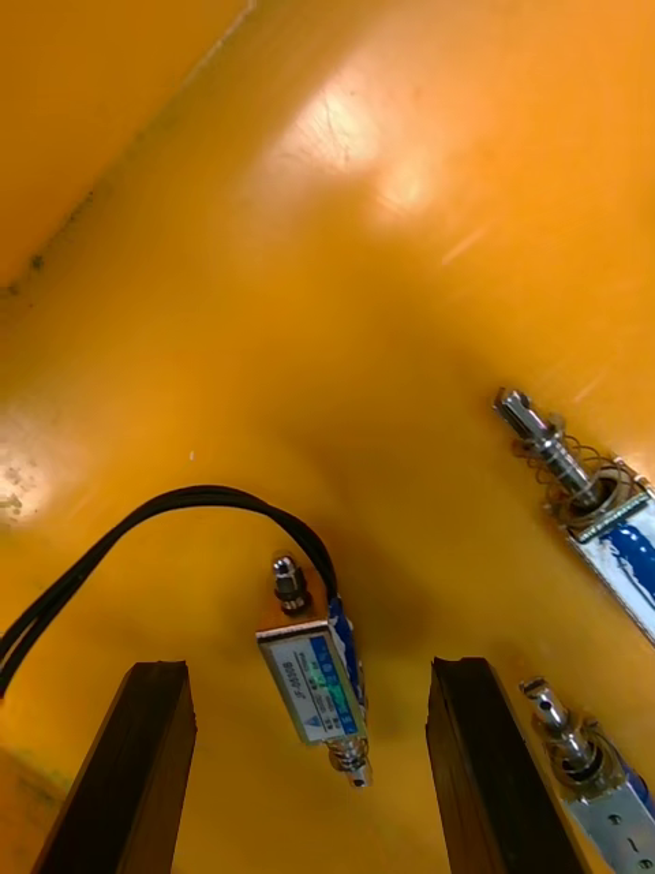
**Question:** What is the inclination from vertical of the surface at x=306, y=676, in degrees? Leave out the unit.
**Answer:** 86

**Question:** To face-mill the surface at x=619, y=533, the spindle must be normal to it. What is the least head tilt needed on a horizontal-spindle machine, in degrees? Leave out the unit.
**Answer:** 85

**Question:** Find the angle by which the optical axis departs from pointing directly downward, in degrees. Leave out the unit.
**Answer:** 20

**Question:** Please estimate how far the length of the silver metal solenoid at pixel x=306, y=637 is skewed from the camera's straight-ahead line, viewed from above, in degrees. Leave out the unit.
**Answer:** 18

